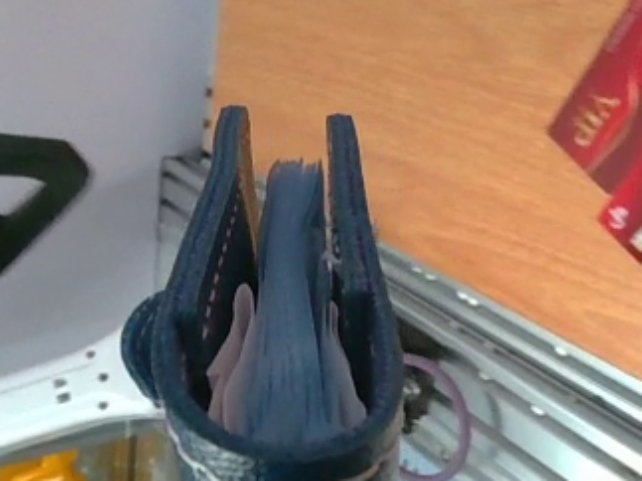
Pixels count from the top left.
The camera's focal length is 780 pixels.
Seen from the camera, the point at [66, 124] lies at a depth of 729 millimetres.
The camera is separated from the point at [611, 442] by 410 millimetres.
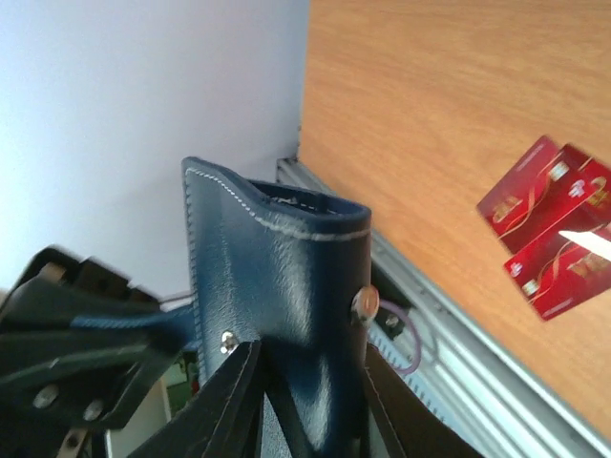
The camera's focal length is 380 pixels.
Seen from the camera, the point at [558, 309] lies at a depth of 283 millimetres.
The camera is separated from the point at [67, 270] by 201 millimetres.
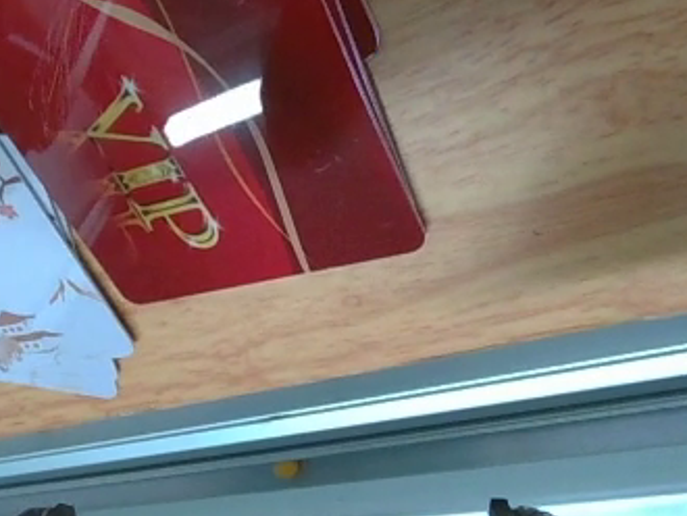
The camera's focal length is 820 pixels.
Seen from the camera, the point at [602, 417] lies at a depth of 154 millimetres.
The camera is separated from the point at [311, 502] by 172 millimetres.
